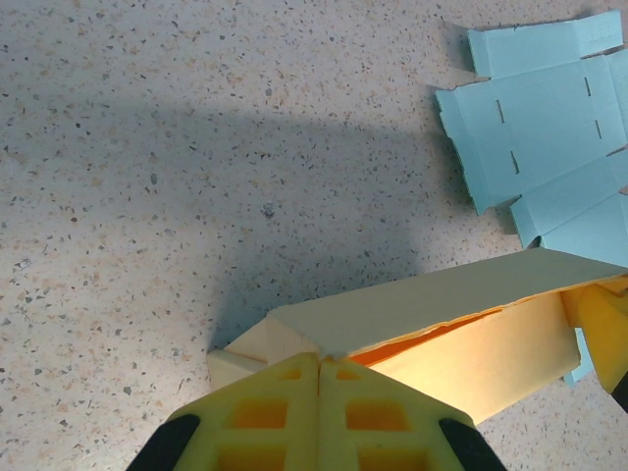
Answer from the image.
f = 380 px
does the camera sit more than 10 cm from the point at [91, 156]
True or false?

true

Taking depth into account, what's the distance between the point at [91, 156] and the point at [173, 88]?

5.5 cm

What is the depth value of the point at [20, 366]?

16.6 cm

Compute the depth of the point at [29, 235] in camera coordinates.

17.1 cm

